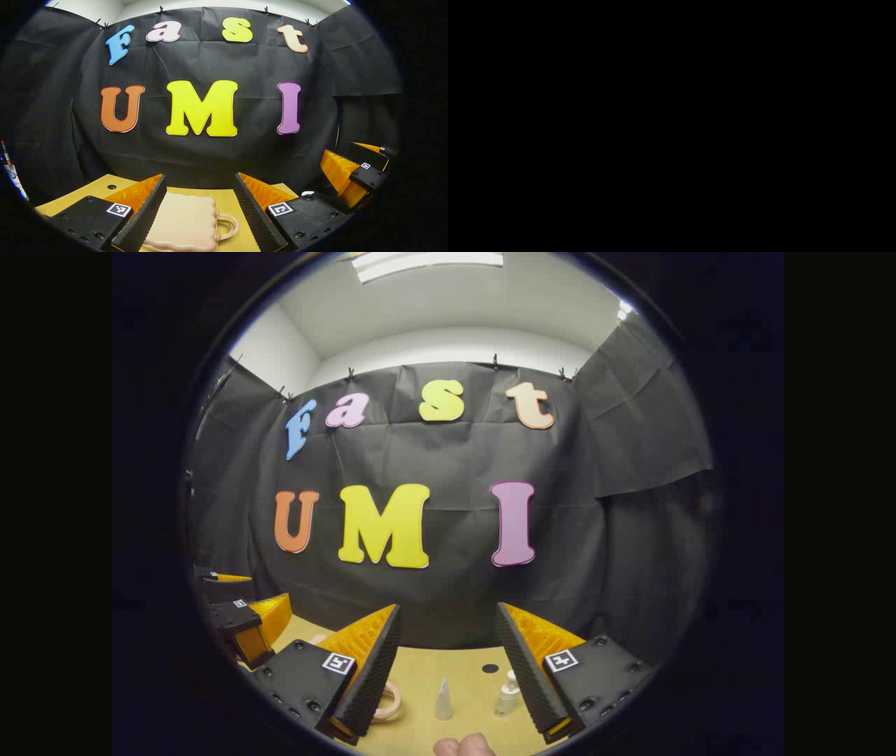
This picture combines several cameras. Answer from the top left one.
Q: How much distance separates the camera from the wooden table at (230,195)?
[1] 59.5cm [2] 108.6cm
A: 1
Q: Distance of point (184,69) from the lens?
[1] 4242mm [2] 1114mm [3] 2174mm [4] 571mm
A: 4
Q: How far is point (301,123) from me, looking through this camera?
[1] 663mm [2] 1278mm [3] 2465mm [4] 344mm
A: 1
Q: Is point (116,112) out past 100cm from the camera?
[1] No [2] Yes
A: 1
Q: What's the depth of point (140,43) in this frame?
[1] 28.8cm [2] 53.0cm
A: 2
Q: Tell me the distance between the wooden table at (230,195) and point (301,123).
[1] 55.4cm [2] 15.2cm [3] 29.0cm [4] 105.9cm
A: 1
